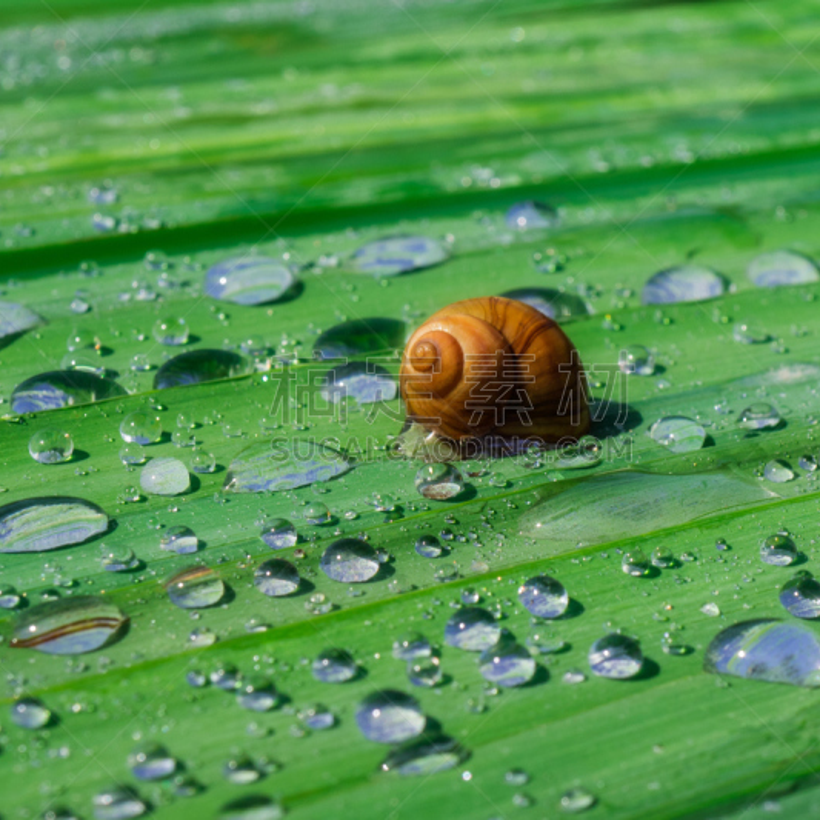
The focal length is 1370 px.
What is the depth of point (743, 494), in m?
0.119
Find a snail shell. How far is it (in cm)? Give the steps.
Position in the image: (494, 374)
Opposite edges: (403, 356), (586, 393)
Size in pixels = sqrt((586 - 403)**2 + (393 - 356)**2) = 187 px
Physical size ~ 1.7 cm
Distance from the camera = focal length * physical size / size in pixels = 1370 * 1.7 / 187 = 12.5 cm
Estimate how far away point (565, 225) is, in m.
0.160
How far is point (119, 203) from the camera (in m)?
0.157
